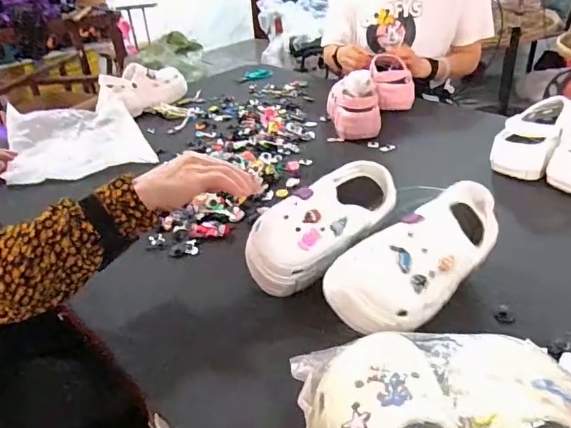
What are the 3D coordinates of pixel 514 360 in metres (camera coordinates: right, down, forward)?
(0.204, 0.131, 0.434)

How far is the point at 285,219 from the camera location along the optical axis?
61.8 cm

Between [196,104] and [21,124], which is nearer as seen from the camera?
[21,124]

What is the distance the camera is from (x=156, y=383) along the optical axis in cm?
60.8

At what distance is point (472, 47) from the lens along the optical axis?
56.14 inches

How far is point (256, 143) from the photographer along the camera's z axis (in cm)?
103.5

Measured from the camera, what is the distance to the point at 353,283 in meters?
0.519

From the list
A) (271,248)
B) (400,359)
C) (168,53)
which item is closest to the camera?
(400,359)

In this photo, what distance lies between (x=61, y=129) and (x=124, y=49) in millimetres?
1671

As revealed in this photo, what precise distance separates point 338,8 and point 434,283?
1158 millimetres

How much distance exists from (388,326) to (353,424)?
6.32 inches

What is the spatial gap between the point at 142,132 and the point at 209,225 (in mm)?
447

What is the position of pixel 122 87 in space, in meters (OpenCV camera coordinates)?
(-0.411, -0.319, 1.213)

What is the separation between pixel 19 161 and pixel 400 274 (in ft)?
2.797

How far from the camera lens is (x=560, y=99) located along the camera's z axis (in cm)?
86.8

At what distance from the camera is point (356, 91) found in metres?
1.053

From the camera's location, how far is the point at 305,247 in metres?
0.601

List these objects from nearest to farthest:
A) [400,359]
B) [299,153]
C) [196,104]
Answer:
[400,359], [299,153], [196,104]

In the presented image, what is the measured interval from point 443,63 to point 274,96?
498mm

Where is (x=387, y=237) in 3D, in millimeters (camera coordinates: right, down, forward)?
(111, 26, 526)

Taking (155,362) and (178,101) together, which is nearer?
(155,362)

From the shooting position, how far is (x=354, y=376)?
42.6 cm

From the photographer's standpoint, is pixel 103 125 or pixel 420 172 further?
pixel 103 125
